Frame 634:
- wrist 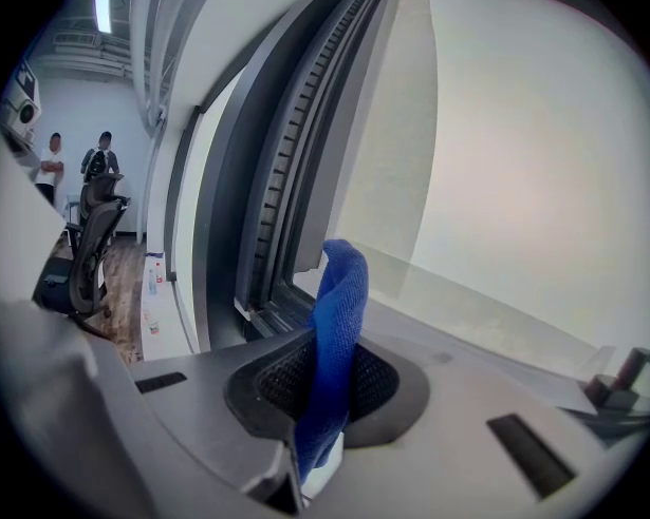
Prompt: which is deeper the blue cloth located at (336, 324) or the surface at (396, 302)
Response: The surface at (396, 302).

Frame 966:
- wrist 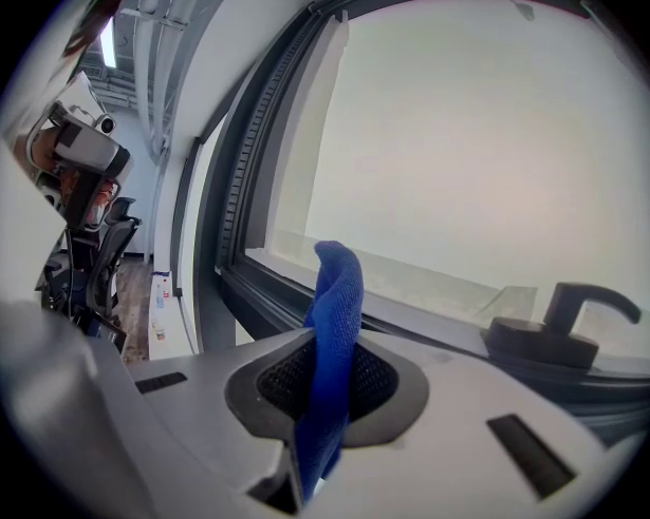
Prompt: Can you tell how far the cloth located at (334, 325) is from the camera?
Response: 8.6 cm.

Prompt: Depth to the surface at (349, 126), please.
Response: 19.0 cm.

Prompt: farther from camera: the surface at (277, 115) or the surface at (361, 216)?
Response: The surface at (277, 115).

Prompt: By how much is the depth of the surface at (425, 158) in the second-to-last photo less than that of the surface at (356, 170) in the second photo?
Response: 7.0 cm.

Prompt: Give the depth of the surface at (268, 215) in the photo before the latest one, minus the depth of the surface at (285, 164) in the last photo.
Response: -14.2 cm.

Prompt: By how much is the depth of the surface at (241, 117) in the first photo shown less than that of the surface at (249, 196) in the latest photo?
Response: 14.6 cm.

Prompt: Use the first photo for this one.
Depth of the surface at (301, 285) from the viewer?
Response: 15.1 cm.

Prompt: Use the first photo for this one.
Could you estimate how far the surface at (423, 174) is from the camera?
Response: 12.0 cm.

